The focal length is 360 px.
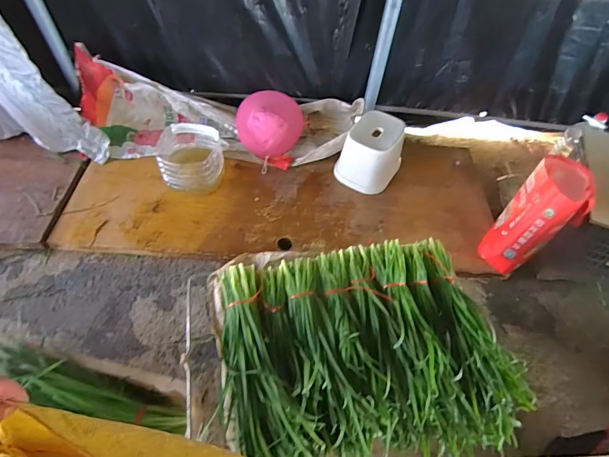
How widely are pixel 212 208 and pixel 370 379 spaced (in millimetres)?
986

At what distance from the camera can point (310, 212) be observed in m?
1.536

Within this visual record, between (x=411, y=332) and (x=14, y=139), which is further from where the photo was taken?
(x=14, y=139)

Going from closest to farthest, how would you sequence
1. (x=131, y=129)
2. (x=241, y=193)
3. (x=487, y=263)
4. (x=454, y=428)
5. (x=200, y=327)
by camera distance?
(x=454, y=428) < (x=200, y=327) < (x=487, y=263) < (x=241, y=193) < (x=131, y=129)

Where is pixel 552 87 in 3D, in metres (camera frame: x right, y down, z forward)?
(1.107, -0.628, 1.605)

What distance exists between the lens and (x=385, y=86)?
1655 mm

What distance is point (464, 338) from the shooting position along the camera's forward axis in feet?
2.833

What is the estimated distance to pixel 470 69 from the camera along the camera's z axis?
158.6 cm

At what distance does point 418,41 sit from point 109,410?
1.691 m

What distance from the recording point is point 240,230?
1.454 meters

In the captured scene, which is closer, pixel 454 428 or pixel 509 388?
pixel 454 428

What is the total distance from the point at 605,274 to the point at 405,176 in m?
0.828

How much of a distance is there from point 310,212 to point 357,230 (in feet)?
0.698

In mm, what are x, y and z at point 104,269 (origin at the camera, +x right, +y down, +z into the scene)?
(-772, 160, 1389)

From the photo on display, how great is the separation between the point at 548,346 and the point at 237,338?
1.092 m

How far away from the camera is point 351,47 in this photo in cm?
153.0

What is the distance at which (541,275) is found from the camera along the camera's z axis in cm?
142.5

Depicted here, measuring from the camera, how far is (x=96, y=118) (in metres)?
1.691

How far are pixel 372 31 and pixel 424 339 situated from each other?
1.242m

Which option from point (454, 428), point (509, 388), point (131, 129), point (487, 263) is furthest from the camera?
point (131, 129)

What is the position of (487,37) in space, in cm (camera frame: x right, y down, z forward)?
(75.7, -78.9, 148.4)

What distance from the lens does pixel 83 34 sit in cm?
151.0

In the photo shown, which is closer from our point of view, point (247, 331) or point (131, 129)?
point (247, 331)
